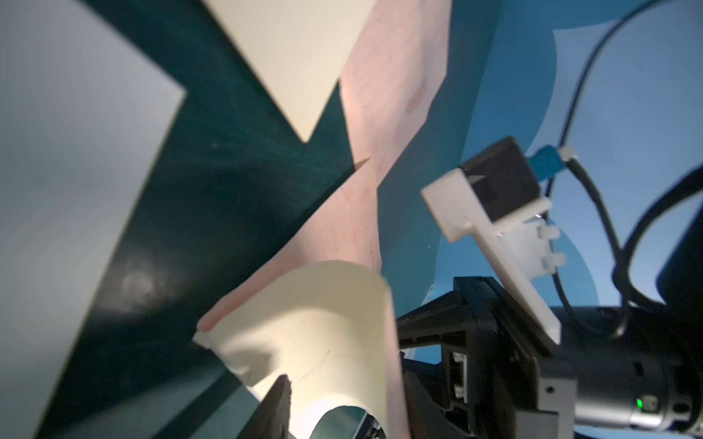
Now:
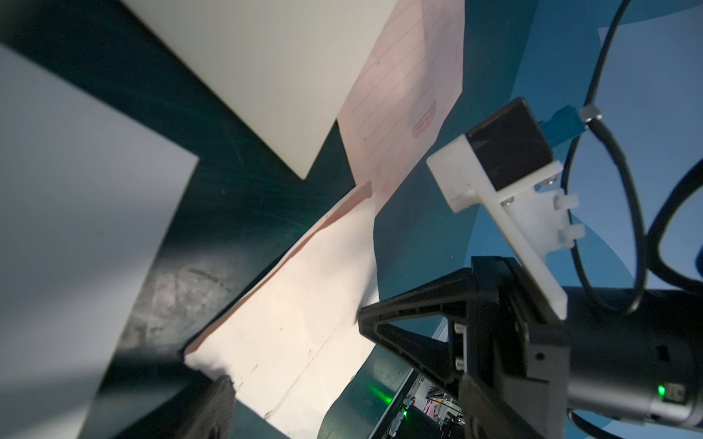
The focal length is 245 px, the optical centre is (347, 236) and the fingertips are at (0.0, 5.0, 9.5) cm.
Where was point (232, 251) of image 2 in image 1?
[226, 223]
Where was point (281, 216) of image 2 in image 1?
[279, 186]
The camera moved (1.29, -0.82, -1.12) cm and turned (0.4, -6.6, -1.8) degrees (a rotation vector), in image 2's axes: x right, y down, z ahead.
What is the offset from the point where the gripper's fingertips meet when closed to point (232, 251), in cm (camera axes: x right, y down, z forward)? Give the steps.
Same point in image 1: (226, 223)
Lens distortion: small
With the camera's turn undone = (226, 223) rotated by (-0.4, 6.6, 1.8) degrees = (260, 222)
Parallax in y = 222 - 251 = -29 px
Pixels from centre = 222 - 236 = -14 px
Depth = (focal length · move down - pixels from centre · move ahead) / parallax = (245 · (-0.82) - (-14) · (-1.12)) / (-29) = (-200.9 - 15.68) / (-29) = -216.58 / (-29) = 7.5 cm
Right of the camera = (x - centre x) · depth / focal length = (232 - 347) · 7.5 / 245 = -3.5 cm
Down from the camera = (y - centre y) · depth / focal length = (251 - 236) · 7.5 / 245 = 0.5 cm
From the fingertips = (right, down, depth) - fingertips = (-3.5, 0.5, 7.5) - (0.0, 5.0, 9.5) = (-3.5, -4.5, -2.0) cm
Would closing now pinch that exact spot? no
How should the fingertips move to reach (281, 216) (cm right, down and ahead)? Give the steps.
Same point in image 1: (279, 186)
Lens distortion: small
With the camera's turn undone = (279, 186) rotated by (-0.4, 6.6, 1.8) degrees = (310, 187)
Parallax in x = 310 - 281 = 29 px
Pixels from centre = 310 - 347 = -37 px
Depth = (focal length · move right - pixels from centre · move ahead) / parallax = (245 · 1.29 - (-37) · (-1.12)) / 29 = (316.05 - 41.44) / 29 = 274.61 / 29 = 9.5 cm
Right of the camera = (x - centre x) · depth / focal length = (281 - 347) · 9.5 / 245 = -2.6 cm
Down from the camera = (y - centre y) · depth / focal length = (216 - 236) · 9.5 / 245 = -0.8 cm
From the fingertips = (right, down, depth) - fingertips = (-2.6, -0.8, 9.5) - (0.0, 5.0, 9.5) = (-2.6, -5.8, 0.0) cm
Would closing now pinch that exact spot? no
